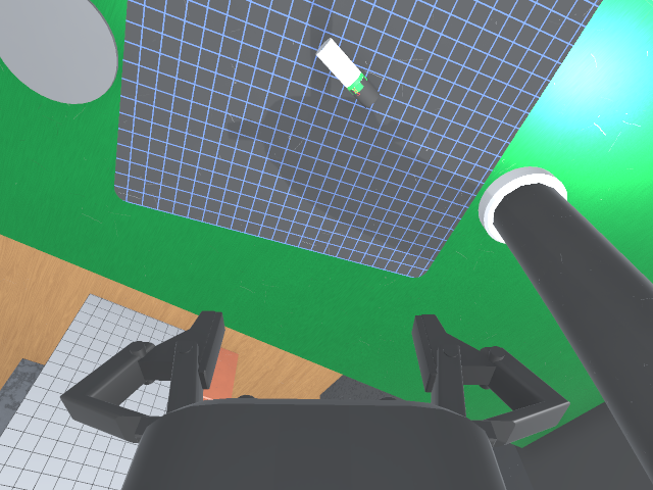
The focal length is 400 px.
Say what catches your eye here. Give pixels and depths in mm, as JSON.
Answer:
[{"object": "battery", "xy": [347, 72], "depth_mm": 351}, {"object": "coaster", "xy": [58, 48], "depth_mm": 343}]

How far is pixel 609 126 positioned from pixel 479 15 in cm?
18.5

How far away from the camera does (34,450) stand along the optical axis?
1119mm

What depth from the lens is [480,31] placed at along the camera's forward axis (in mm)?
353

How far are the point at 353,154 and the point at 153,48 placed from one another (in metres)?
0.204

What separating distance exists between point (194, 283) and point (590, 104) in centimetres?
47.6

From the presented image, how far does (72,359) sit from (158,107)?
129.6 cm

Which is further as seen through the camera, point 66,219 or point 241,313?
point 241,313

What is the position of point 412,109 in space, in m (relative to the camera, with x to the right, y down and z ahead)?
(0.083, -0.131, 0.390)

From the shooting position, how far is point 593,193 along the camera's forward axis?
456mm

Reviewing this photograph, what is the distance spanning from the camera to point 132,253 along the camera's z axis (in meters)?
0.476

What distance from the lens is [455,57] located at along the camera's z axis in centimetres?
36.5

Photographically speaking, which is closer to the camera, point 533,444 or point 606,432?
point 606,432

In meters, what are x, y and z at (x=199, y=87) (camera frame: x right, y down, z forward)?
(-0.116, -0.144, 0.370)

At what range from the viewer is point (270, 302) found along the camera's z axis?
0.532 metres

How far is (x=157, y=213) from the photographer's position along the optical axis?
17.54 inches

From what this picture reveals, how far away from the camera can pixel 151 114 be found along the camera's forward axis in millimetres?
382
